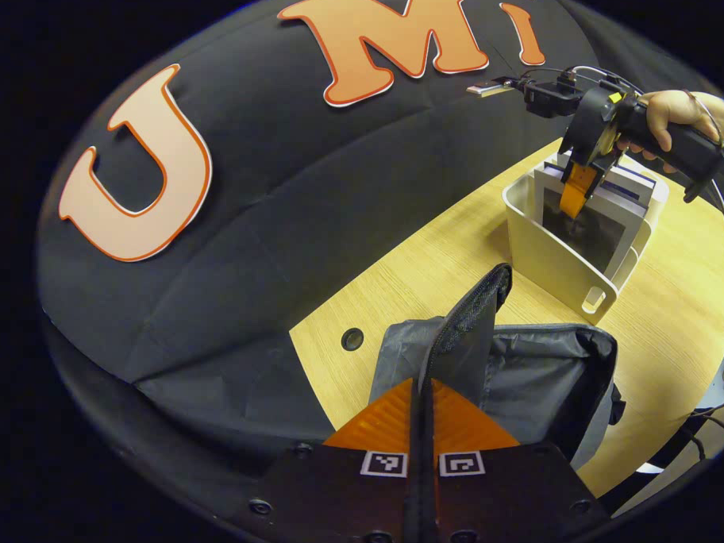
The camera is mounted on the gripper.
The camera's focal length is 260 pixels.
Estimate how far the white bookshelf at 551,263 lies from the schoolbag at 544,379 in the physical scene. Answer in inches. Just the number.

8.7

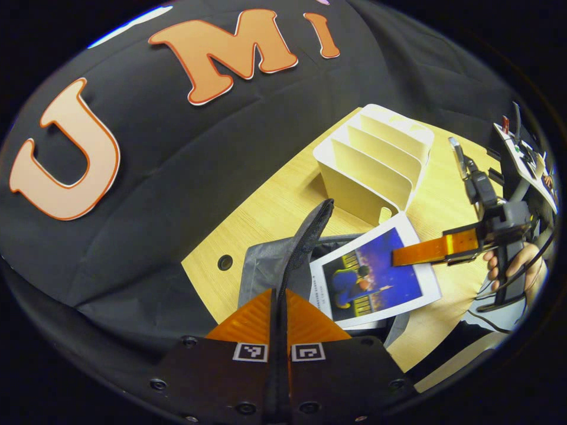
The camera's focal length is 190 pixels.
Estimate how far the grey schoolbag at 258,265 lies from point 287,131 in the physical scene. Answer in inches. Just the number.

19.8

